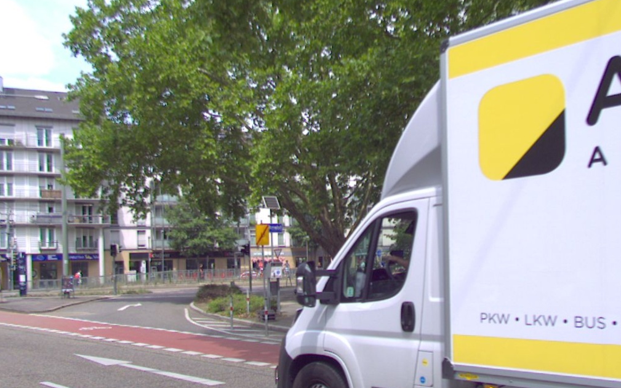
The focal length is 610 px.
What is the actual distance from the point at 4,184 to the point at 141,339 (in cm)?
6274

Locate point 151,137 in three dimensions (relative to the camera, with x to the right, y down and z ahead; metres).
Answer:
(-7.14, -2.39, 28.75)

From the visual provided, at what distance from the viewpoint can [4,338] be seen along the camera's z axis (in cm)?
1530

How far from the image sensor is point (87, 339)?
575 inches

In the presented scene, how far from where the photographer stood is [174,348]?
12.4 m

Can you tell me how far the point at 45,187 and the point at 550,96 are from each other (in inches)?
2924

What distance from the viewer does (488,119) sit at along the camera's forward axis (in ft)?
13.7

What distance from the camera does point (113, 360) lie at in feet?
35.4

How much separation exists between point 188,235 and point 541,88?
7190 centimetres

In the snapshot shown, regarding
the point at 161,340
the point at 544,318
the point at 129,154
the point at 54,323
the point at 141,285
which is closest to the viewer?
the point at 544,318

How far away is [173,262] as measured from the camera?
258 feet

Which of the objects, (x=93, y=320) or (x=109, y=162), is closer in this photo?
(x=93, y=320)

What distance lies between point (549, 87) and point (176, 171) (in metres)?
31.7

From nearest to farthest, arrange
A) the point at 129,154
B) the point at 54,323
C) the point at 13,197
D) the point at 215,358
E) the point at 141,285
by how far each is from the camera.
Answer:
the point at 215,358 → the point at 54,323 → the point at 129,154 → the point at 141,285 → the point at 13,197

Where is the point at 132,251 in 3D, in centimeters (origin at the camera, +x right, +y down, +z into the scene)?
(-2193, 708, 7718)

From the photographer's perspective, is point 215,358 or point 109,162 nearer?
point 215,358

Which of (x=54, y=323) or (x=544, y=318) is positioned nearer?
(x=544, y=318)

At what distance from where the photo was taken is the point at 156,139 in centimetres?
3335

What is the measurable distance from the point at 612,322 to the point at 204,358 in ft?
28.5

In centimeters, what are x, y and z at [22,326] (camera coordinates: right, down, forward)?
(-874, 397, 1888)

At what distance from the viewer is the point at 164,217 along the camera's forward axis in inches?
3124

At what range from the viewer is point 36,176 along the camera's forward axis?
70819mm

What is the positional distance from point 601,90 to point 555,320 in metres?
1.38
